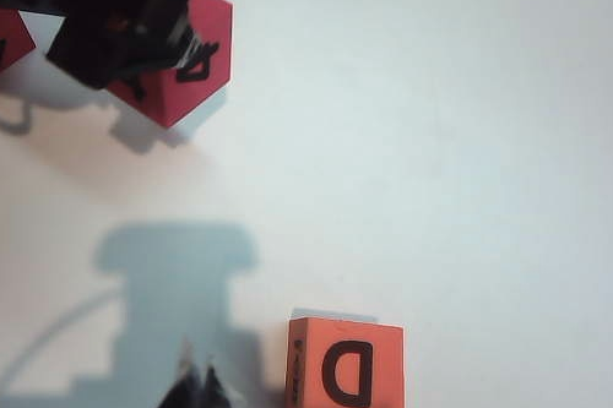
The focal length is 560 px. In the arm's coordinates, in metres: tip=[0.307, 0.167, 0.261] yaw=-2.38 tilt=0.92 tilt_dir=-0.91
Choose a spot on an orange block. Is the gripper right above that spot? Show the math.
Orange block: at (345, 364)
Spot straight below the gripper: (187, 375)
Offset right in the picture ≈ 0.077 m
Offset up in the picture ≈ 0.007 m
Picture right, in the arm's axes = (cos(yaw), sin(yaw)) = (cos(-2.38), sin(-2.38)) = (-0.724, -0.690)
Picture up, in the arm's axes = (-sin(yaw), cos(yaw)) = (0.690, -0.724)
Move = offset right · picture right + offset up · picture up = 0.077 · (-0.724, -0.690) + 0.007 · (0.690, -0.724) = (-0.051, -0.058) m
New position = tip + move = (0.307, 0.167) + (-0.051, -0.058) = (0.256, 0.109) m
Length of the move = √((-0.051)² + (-0.058)²) = 0.077 m
Lined up (within 0.02 m)? 0.077 ≥ 0.02, so no
